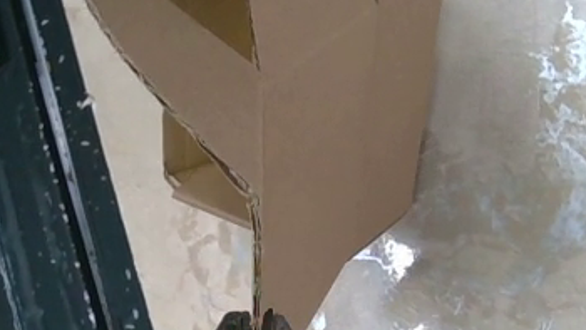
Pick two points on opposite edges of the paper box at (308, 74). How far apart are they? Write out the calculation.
True size: about 15.7 cm
Endpoints: (165, 156), (441, 0)
Size in the image = sqrt((441 - 165)^2 + (156 - 0)^2) = 317 px
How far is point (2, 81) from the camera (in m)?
0.444
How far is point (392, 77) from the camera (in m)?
0.248
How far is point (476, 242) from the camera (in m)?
0.312
